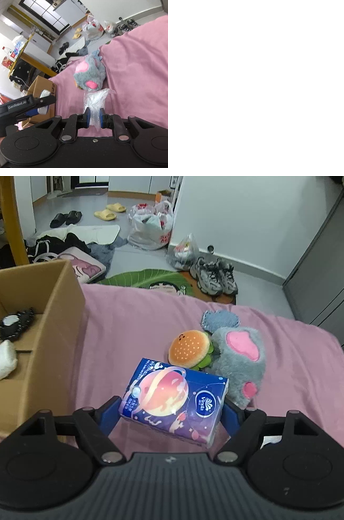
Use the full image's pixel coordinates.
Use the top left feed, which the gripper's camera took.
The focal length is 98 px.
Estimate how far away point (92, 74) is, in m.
0.217
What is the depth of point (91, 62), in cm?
22.5
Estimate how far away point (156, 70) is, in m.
0.169
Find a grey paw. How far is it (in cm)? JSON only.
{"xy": [91, 75], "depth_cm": 21.8}
